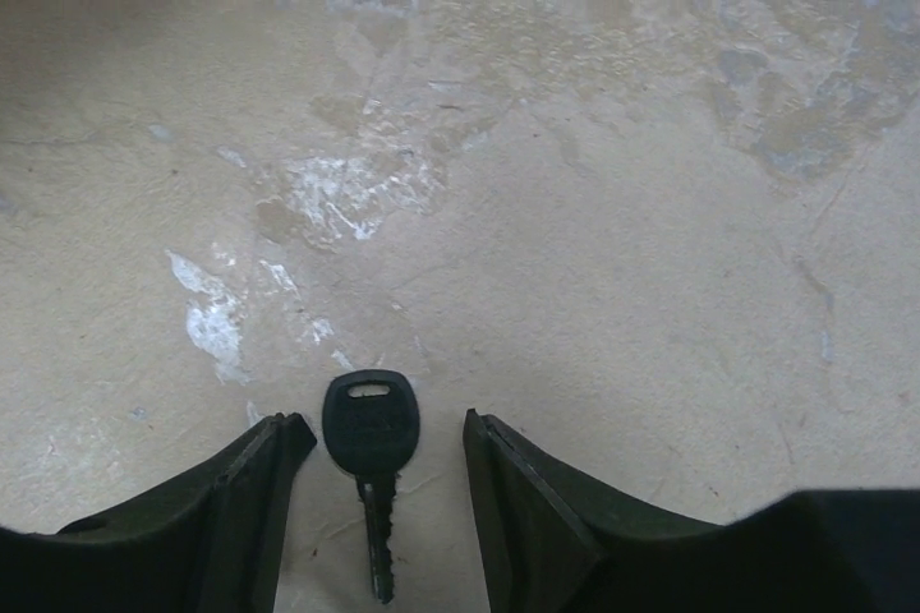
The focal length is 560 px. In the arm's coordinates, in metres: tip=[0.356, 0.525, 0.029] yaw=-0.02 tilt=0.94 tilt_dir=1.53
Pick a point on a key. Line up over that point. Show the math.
Key: pixel (372, 409)
Going straight down, the gripper lands at: (381, 411)
Error right in the picture: about -0.003 m
Error up in the picture: about 0.001 m
Picture right, in the arm's axes = (cos(yaw), sin(yaw)) = (cos(-0.02), sin(-0.02)) = (1.000, -0.020)
Picture up, in the arm's axes = (-sin(yaw), cos(yaw)) = (0.020, 1.000)
Move = error right * picture right + error up * picture up = -0.003 * (1.000, -0.020) + 0.001 * (0.020, 1.000) = (-0.003, 0.001) m
Goal = tip + move = (0.356, 0.525) + (-0.003, 0.001) = (0.353, 0.526) m
Length of the move = sqrt((-0.003)^2 + 0.001^2) = 0.003 m
Lined up to begin with (within 0.02 m)? 0.003 < 0.02, so yes
